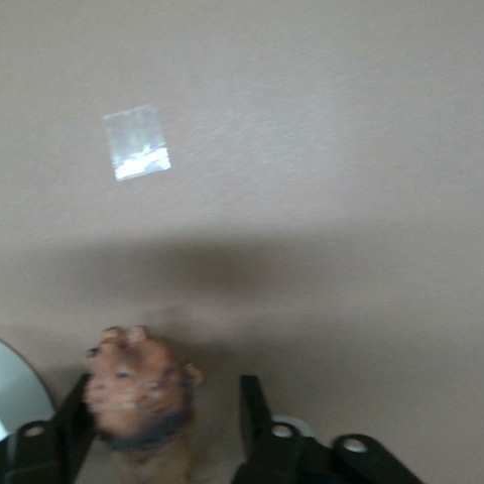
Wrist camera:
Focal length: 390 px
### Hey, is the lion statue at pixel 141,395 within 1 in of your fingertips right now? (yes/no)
No

